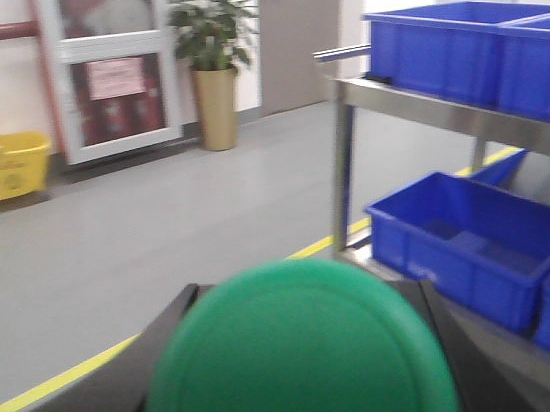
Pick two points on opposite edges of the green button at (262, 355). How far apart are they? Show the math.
Physical span ~ 4.2 cm
Edge pixels: (162, 355), (442, 355)
Span in pixels = 442 - 162 = 280 px
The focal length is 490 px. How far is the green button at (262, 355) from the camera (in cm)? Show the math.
Distance = focal length * physical span / span in pixels = 490 * 4.2 / 280 = 7.3 cm
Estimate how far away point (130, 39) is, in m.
2.864
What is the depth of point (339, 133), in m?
1.275
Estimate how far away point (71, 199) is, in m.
2.720
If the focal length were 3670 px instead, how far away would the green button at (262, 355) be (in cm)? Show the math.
Distance = focal length * physical span / span in pixels = 3670 * 4.2 / 280 = 55.0 cm
